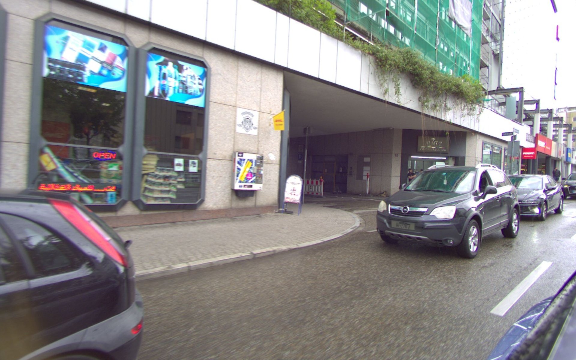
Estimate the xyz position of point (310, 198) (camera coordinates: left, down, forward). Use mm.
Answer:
(-1537, 1201, 16997)

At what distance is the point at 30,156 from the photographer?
19.2 feet

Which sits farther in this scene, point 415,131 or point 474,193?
point 415,131

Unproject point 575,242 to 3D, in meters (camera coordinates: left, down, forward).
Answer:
(-6.29, 1.38, 6.43)

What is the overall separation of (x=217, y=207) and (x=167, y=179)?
1.60m

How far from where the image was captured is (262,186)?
353 inches

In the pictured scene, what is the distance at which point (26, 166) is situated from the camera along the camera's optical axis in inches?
231

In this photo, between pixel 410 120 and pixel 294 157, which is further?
pixel 294 157

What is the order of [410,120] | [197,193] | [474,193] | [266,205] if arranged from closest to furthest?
[474,193] → [197,193] → [266,205] → [410,120]

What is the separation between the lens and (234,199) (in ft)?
28.4

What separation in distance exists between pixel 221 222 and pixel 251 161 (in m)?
1.93

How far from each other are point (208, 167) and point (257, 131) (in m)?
1.90

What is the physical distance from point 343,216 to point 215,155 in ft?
15.3

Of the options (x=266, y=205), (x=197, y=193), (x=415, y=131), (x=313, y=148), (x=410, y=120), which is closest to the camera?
(x=197, y=193)

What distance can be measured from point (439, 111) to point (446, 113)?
0.58m

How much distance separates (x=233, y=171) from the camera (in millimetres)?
8545

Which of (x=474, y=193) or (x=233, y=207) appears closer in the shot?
(x=474, y=193)

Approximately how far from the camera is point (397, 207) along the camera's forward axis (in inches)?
231

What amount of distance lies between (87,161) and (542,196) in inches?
508

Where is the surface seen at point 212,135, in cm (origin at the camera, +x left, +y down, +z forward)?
(196, -108, 817)

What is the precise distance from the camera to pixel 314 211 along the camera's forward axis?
1028 cm

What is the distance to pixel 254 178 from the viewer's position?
28.5 feet

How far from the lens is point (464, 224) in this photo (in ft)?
17.1
